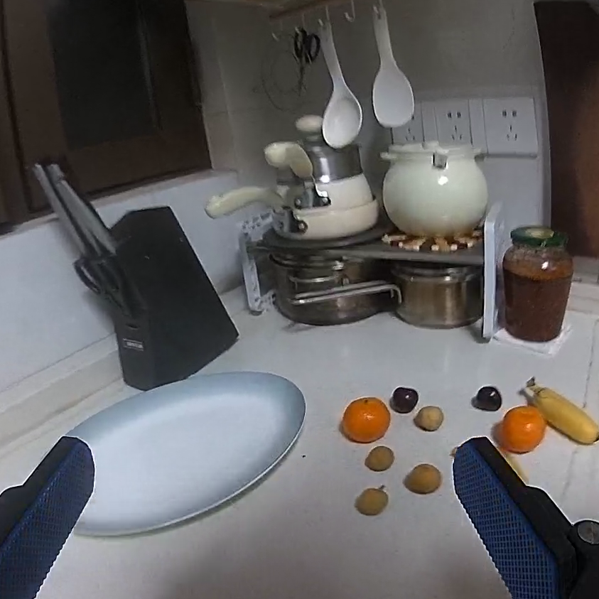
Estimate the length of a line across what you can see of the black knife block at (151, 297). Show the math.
Physical span ≈ 14.3 cm
Opposite edges: (111, 319), (204, 270)
Span in pixels = sqrt((204 - 111)^2 + (319 - 270)^2) = 105 px
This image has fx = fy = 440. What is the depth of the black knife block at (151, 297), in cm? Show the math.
Distance = focal length * physical span / span in pixels = 440 * 14.3 / 105 = 59.9 cm
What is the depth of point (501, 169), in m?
0.602
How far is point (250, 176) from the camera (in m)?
0.773
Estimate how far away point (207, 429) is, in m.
0.476
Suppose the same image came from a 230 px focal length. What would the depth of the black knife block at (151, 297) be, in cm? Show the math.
Distance = focal length * physical span / span in pixels = 230 * 14.3 / 105 = 31.3 cm
